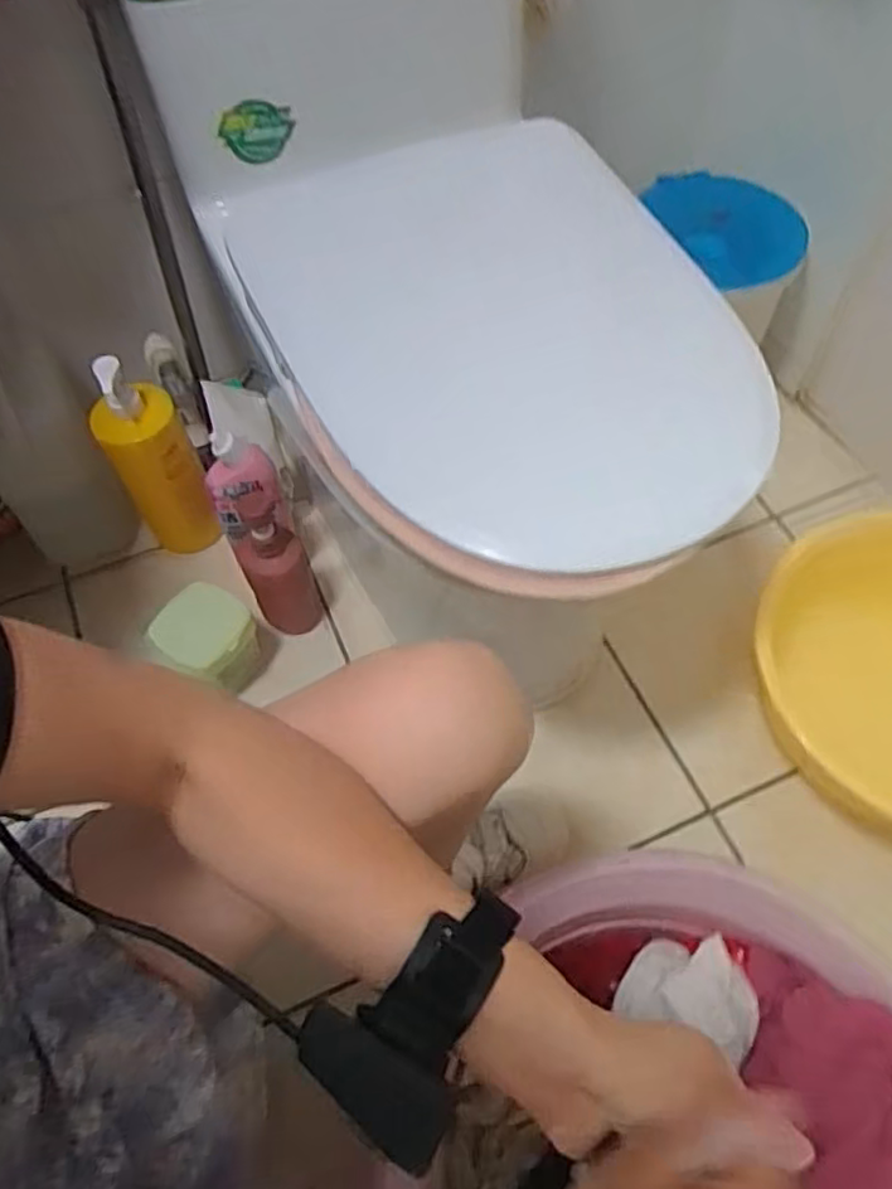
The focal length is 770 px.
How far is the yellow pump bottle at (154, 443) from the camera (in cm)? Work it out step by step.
Edges: (103, 355), (201, 551)
True span ≈ 26.5 cm
Span in pixels = sqrt((201 - 103)^2 + (551 - 355)^2) = 219 px
Depth = focal length * true span / span in pixels = 770 * 26.5 / 219 = 93.2 cm
